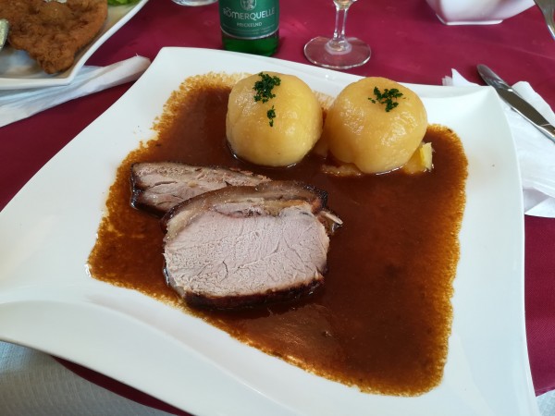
### So how long's the sliced roast pork @ [247, 244]?
Approx. 11.6 centimeters.

### How far into the scene is the sliced roast pork @ [247, 244], counting from the camera?
Approx. 45.4 centimeters.

### Please work out how wide the potato dumpling @ [375, 125] is.
Approx. 6.7 centimeters.

### What's the overall length of the glass base @ [338, 55]?
Approx. 5.8 centimeters.

### At what distance from the camera does the glass base @ [338, 55] appear?
Approx. 62.3 centimeters.

